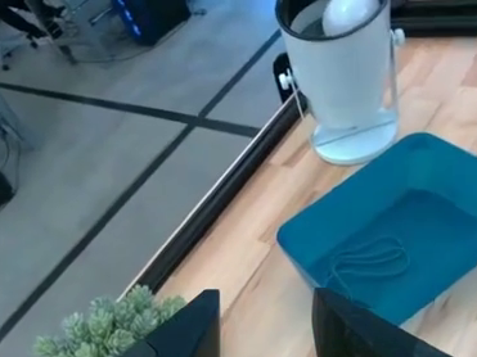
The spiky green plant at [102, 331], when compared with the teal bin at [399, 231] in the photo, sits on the left.
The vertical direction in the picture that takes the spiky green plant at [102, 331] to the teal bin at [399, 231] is up.
